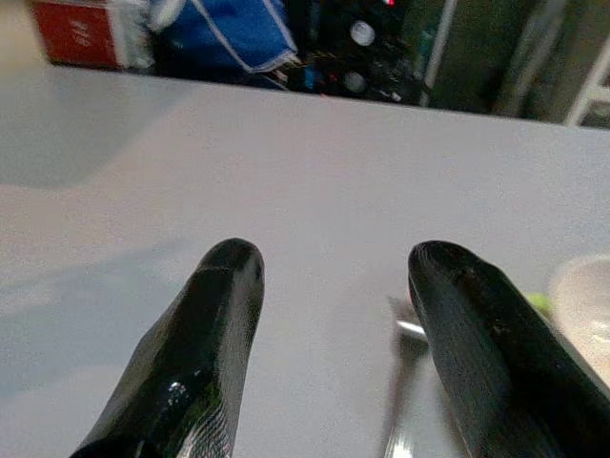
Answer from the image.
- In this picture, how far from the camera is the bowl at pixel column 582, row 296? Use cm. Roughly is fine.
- Roughly 23cm
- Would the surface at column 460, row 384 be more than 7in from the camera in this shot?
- No
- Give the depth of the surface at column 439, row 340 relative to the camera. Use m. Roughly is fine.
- Roughly 0.09m
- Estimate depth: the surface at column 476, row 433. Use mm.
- Roughly 71mm
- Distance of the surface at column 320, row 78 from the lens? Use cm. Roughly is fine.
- Roughly 94cm
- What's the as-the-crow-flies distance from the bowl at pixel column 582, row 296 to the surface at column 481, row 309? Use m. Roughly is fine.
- Roughly 0.21m
